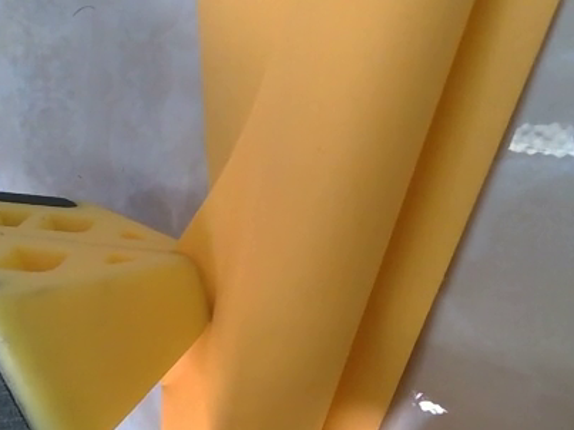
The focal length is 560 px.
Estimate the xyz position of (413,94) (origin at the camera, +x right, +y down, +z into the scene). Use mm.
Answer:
(17, -16, 77)

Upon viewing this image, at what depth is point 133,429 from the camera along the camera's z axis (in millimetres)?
166

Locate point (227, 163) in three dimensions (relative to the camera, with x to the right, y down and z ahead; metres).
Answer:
(-0.012, -0.010, 0.110)

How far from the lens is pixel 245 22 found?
10.3 centimetres

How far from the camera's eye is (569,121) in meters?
0.069

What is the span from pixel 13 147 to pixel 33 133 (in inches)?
0.89

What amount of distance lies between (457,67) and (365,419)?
2.32 inches

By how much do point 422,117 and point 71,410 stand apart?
68mm

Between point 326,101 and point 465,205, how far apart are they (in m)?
0.025

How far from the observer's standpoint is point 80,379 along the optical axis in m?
0.085

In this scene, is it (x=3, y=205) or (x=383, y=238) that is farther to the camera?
(x=3, y=205)

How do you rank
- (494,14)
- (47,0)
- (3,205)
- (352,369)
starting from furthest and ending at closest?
1. (47,0)
2. (3,205)
3. (352,369)
4. (494,14)

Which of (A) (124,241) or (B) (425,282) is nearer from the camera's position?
(B) (425,282)

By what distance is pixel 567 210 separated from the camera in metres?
0.070

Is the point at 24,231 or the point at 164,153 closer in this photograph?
the point at 24,231

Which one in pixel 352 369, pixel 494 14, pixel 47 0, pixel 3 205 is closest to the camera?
pixel 494 14

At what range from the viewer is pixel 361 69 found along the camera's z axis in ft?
0.261

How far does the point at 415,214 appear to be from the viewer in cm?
8.3

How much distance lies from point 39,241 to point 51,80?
8.8cm

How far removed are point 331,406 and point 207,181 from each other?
0.176 feet

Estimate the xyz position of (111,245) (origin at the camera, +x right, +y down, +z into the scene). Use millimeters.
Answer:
(-34, 6, 107)

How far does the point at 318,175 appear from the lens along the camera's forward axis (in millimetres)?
87

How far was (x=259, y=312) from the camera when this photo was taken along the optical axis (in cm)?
9.6
